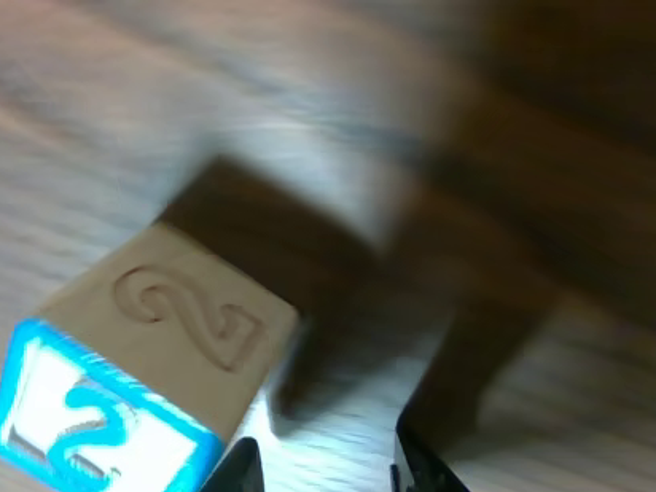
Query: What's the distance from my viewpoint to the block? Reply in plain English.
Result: Roughly 0.070 m from the viewpoint.
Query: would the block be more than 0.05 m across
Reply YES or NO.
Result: NO
